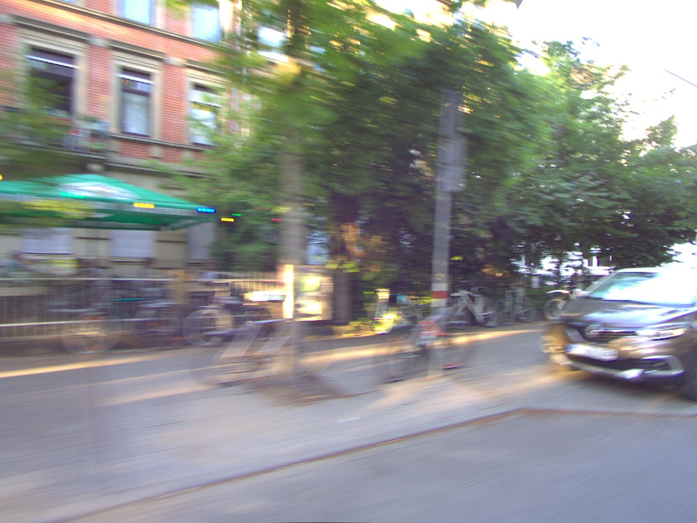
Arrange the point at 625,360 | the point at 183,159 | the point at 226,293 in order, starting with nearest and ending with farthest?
the point at 625,360 < the point at 226,293 < the point at 183,159

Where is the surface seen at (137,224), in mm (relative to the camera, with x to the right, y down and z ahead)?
(-5818, -972, 11455)

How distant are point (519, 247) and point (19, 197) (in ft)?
38.3

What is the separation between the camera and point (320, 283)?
27.1ft

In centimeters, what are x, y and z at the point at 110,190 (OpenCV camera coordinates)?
(-455, -130, 795)

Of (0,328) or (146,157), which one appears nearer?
(0,328)

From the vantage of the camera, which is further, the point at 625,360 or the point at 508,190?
the point at 508,190

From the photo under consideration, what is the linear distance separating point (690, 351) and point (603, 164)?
23.2 ft

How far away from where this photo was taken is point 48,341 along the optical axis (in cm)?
595

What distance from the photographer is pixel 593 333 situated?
5585mm

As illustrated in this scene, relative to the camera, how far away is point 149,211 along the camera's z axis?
7.94 meters

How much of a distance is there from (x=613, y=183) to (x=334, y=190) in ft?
29.7

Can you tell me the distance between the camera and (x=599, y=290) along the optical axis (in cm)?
569

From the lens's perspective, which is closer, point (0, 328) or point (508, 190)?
point (0, 328)

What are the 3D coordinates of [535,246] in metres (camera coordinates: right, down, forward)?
(5.57, -0.42, 13.19)

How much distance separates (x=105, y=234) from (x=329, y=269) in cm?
764

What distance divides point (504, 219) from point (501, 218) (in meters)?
0.40

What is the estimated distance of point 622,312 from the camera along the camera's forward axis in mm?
5526

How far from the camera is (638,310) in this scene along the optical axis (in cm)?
549

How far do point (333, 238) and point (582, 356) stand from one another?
5.48 metres

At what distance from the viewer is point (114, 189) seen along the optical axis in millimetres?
8147

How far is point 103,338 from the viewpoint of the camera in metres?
6.35

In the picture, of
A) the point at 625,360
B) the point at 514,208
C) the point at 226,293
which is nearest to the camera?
the point at 625,360
